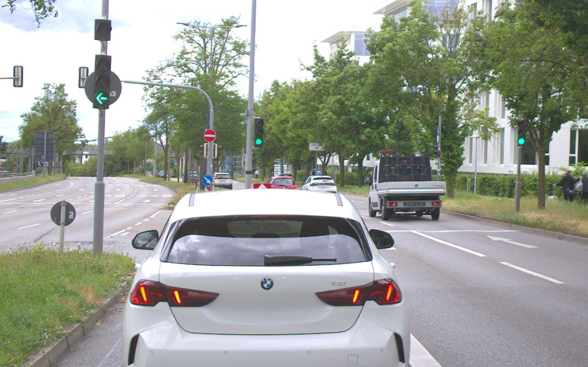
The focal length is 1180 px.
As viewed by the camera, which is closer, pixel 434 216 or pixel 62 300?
pixel 62 300

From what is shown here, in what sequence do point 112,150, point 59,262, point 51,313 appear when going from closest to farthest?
point 51,313, point 59,262, point 112,150

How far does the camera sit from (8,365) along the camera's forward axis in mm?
8493

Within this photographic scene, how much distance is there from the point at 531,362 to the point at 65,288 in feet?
17.4

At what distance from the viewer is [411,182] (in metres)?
40.1

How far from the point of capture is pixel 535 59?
35.2 meters

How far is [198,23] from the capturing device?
248ft

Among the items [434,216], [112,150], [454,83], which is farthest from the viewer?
[454,83]

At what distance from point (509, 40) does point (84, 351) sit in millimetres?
26513

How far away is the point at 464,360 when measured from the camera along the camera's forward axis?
1026cm

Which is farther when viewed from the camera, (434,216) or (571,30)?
(434,216)

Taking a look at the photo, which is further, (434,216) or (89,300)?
(434,216)

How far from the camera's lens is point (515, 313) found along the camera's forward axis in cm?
1390

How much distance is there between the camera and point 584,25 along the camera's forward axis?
98.0 ft

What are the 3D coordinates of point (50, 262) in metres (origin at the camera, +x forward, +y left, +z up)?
(16.98, 3.50, -1.13)

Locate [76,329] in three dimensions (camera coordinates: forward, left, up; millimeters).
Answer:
(11020, 2032, -1356)

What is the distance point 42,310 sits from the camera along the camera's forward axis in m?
11.1

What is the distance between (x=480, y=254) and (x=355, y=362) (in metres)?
17.7

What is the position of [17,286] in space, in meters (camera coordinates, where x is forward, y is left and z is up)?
(12.61, 2.96, -1.10)

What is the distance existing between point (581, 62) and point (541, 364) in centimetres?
2711

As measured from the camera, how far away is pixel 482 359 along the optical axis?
1027 cm

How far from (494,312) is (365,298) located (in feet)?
25.4

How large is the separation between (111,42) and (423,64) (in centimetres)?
4166
